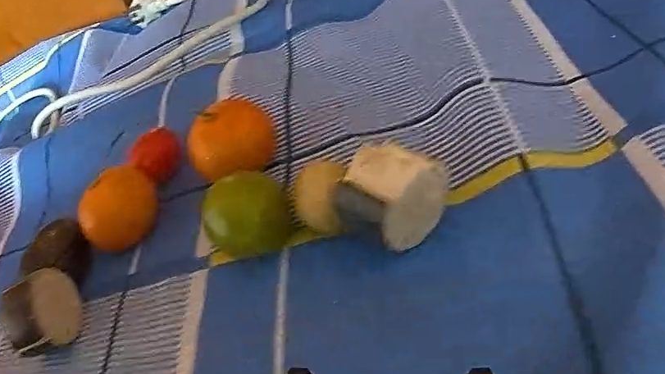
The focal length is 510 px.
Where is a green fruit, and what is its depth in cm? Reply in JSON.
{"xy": [246, 212], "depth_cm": 17.0}
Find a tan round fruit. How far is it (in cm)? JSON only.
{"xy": [315, 187], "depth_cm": 17.1}
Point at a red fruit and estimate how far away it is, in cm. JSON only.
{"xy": [155, 153], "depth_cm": 22.4}
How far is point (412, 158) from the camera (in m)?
0.157
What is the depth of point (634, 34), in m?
0.200
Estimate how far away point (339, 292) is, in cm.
16.5
